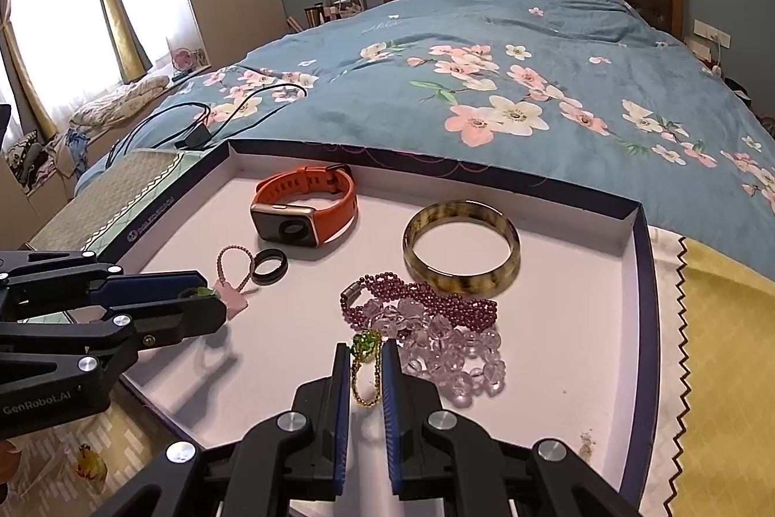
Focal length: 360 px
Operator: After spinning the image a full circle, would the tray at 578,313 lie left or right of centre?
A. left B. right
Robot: B
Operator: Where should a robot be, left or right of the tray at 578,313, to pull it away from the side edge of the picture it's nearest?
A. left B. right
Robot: A
